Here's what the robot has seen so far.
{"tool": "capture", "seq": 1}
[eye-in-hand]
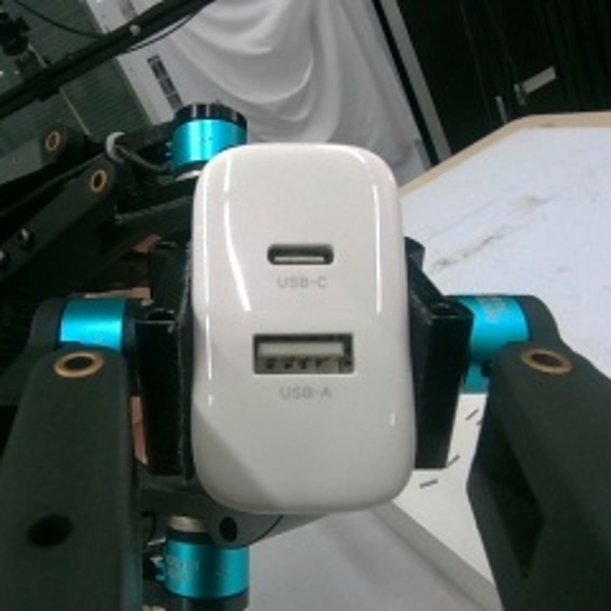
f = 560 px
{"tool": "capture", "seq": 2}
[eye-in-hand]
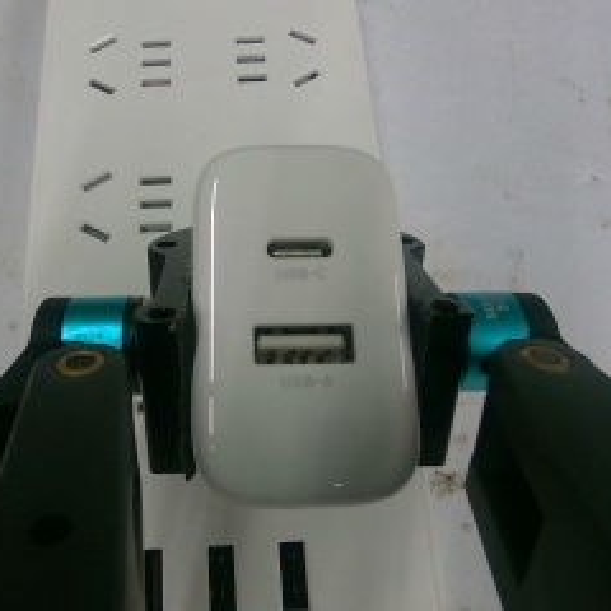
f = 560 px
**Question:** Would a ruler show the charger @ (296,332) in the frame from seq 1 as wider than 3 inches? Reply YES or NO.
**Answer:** NO

